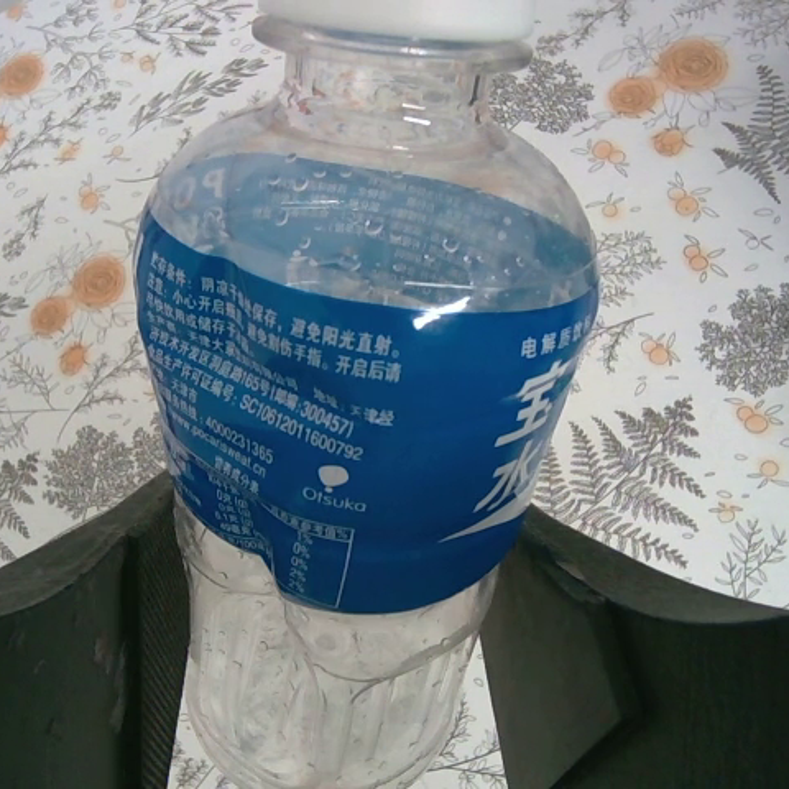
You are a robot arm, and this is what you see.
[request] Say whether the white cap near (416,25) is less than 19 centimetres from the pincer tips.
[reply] Yes
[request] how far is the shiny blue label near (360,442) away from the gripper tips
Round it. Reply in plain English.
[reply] Straight-line range from the fingertips to the shiny blue label near (360,442): 7 centimetres.
